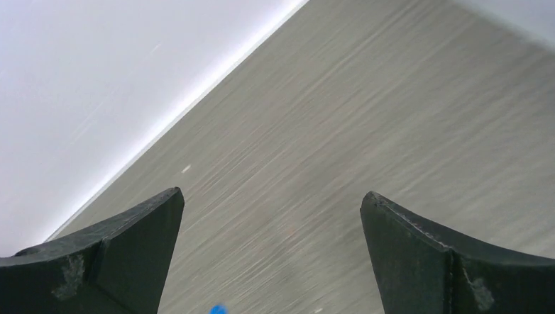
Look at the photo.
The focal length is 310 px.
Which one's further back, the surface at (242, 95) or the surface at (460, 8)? The surface at (242, 95).
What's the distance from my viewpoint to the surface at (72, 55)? 427 millimetres.
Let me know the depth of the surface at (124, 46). 445 millimetres.
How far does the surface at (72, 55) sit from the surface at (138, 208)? 421 millimetres.
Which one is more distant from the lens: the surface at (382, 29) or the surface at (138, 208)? The surface at (382, 29).
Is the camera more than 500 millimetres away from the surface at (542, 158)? No.
